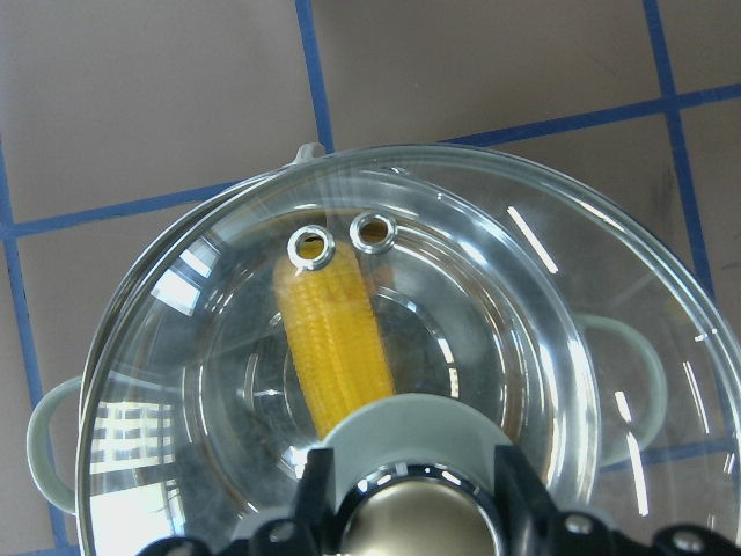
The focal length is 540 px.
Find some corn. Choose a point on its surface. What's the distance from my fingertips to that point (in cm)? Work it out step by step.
Where the fingertips would meet: at (413, 475), depth ≈ 16.0 cm
Corn: at (332, 335), depth ≈ 26.1 cm
Ahead = object depth - fingertip depth = 26.1 - 16.0 = 10.1 cm
Right of the fingertips ≈ -3.3 cm
Down from the fingertips ≈ -3.0 cm
Straight-line distance = √(ahead² + right² + down²) = √(10.1² + (-3.3)² + (-3.0)²) = 11.0 cm
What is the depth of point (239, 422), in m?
0.258
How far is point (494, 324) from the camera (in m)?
0.267
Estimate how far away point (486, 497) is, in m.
0.143
